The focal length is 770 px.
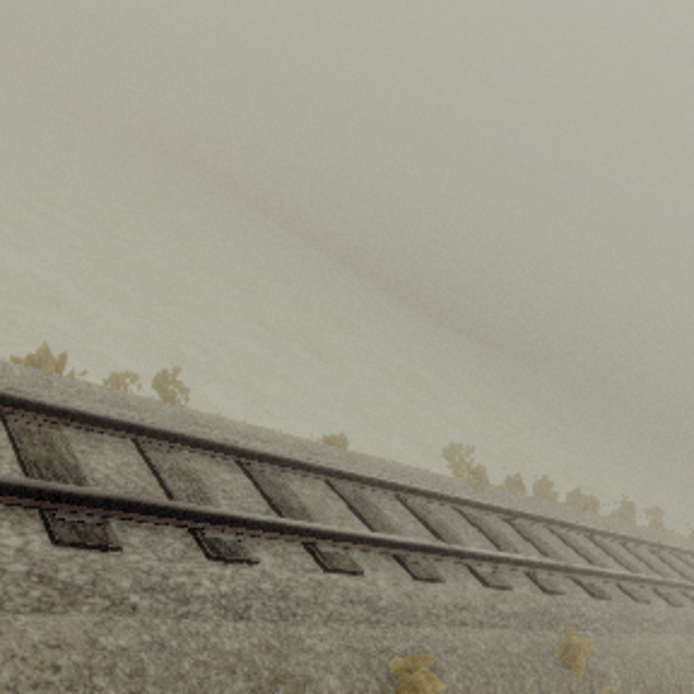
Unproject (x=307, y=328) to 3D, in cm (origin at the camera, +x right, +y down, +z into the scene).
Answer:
(-131, -58, 2615)

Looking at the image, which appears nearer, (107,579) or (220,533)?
(107,579)

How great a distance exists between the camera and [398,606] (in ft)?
26.3

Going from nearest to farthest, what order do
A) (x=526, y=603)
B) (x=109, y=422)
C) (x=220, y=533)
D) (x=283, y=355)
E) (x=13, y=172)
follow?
(x=220, y=533) < (x=109, y=422) < (x=526, y=603) < (x=283, y=355) < (x=13, y=172)

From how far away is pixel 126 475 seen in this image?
24.4ft

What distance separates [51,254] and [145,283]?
2694 mm

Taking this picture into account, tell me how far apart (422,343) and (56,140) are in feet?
71.1

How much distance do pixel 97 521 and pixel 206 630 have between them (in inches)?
48.9

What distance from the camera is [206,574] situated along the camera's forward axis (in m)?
6.55

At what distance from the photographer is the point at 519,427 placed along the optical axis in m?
29.7

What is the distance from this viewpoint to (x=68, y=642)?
517cm

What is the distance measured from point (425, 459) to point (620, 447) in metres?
27.9

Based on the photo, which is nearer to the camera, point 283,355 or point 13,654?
point 13,654

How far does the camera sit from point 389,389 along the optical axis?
77.5ft

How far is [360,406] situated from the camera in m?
19.8

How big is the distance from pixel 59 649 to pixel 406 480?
7.59 m

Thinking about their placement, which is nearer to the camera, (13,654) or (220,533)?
(13,654)

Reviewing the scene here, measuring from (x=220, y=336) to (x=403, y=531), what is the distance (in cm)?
1061

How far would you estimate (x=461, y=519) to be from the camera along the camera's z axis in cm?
1171

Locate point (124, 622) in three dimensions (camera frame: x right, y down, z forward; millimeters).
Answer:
(-1619, 2022, 5658)

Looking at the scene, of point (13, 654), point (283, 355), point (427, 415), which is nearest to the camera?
point (13, 654)

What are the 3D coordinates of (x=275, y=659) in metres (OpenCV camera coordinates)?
(-0.56, 2.51, 6.18)
